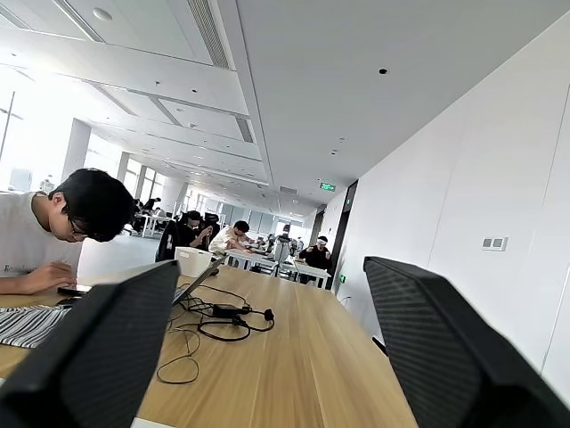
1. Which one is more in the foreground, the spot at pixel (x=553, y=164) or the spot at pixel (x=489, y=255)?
spot at pixel (x=553, y=164)
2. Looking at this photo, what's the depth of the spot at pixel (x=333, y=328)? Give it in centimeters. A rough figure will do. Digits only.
88
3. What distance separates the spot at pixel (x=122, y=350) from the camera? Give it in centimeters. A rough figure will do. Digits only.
7
